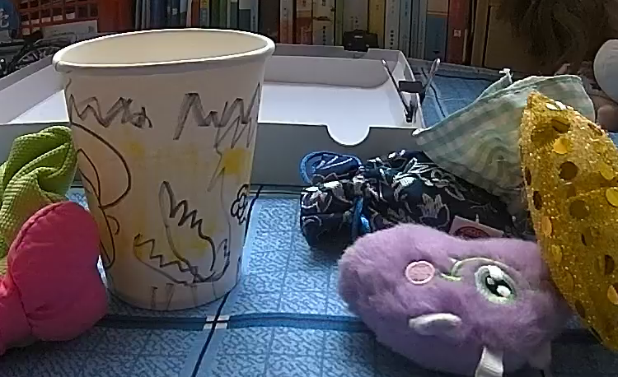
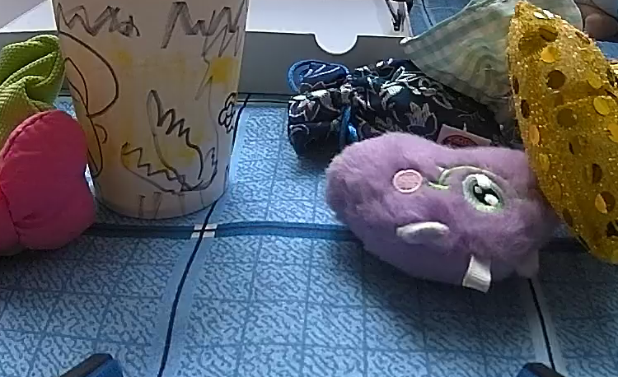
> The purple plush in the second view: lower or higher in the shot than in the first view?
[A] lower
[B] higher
[B]
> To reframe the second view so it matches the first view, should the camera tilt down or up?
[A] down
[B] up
[B]
